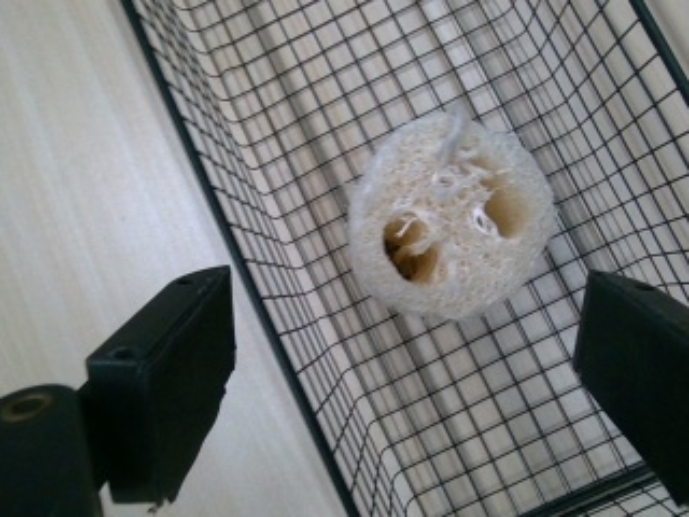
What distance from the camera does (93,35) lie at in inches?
9.67

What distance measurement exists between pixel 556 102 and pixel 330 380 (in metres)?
0.169

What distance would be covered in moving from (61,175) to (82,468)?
0.768 ft

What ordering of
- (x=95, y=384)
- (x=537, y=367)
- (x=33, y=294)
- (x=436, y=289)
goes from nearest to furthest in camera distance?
(x=95, y=384), (x=436, y=289), (x=537, y=367), (x=33, y=294)

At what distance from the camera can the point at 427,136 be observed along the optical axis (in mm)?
134

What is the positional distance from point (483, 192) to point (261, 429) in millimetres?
155

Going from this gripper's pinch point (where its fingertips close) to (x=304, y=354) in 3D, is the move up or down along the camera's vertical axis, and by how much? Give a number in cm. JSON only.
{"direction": "down", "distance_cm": 3.7}

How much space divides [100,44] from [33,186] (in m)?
0.081

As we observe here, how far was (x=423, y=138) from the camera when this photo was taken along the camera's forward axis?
0.134m

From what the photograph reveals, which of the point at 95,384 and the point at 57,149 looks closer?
the point at 95,384

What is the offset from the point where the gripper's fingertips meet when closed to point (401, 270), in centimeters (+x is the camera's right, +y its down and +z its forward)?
(0.6, -0.5, 3.4)

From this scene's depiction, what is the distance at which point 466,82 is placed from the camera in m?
0.222

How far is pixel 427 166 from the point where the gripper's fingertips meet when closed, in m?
0.044

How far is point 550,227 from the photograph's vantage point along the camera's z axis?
0.140 m

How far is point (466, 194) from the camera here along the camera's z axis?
138mm

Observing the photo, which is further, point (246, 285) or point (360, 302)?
point (360, 302)

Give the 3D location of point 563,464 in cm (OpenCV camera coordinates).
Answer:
(9.9, 9.3, 20.6)

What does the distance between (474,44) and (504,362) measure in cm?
15.1

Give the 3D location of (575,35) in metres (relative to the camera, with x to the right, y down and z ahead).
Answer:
(0.109, -0.105, 0.216)

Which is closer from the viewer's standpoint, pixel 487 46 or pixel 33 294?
pixel 487 46

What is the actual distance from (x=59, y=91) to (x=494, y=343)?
253mm

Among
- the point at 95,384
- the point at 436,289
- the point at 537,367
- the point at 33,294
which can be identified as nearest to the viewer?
the point at 95,384

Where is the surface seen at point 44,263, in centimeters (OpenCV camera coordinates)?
(-15.3, 0.3, 24.2)

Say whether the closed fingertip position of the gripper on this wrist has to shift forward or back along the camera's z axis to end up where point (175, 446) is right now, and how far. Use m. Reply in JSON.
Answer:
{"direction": "back", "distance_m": 0.039}

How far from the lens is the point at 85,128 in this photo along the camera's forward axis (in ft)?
0.798

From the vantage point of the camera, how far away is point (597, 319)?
3.53 inches

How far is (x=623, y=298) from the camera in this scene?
0.268 feet
